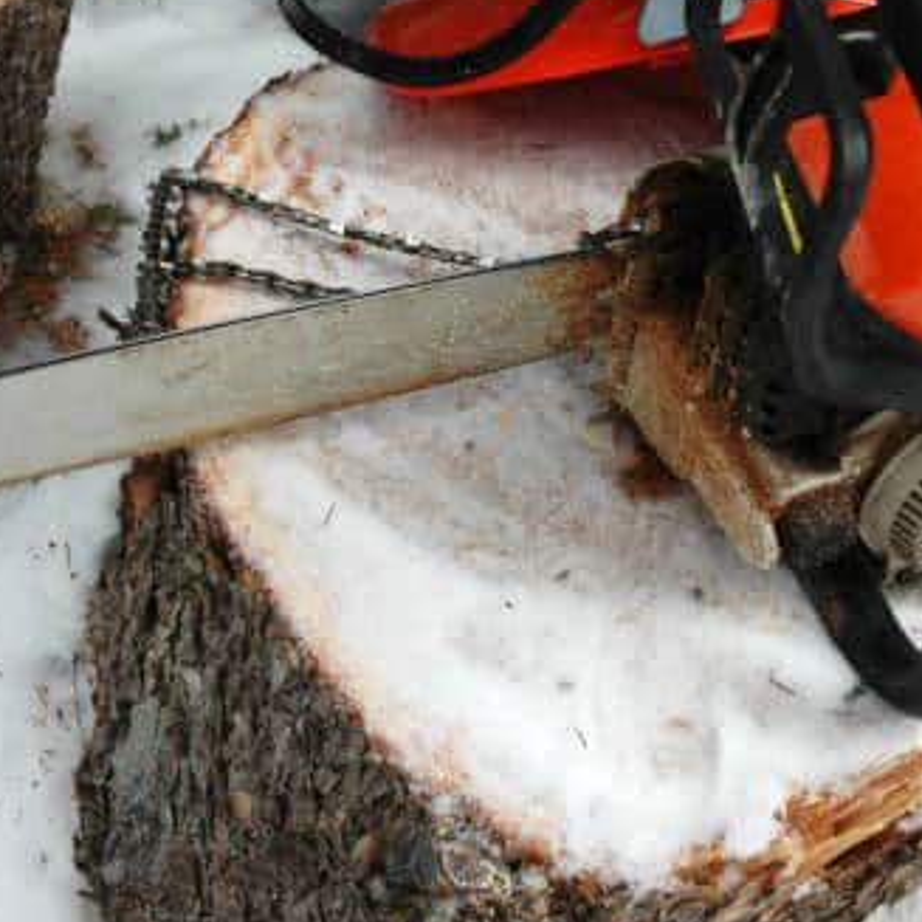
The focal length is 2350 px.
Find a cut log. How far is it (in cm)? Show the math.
Position in the image: (520, 678)
Edges: (148, 314), (875, 906)
Apparent size = sqrt((875 - 148)^2 + (906 - 314)^2) = 938 px
Actual size: about 41.7 cm
Depth = focal length * actual size / apparent size = 2350 * 41.7 / 938 = 104.5 cm
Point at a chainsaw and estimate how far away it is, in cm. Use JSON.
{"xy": [754, 277], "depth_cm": 98.8}
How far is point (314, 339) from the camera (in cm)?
104.2
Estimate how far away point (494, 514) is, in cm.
105.3
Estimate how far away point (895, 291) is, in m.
0.902
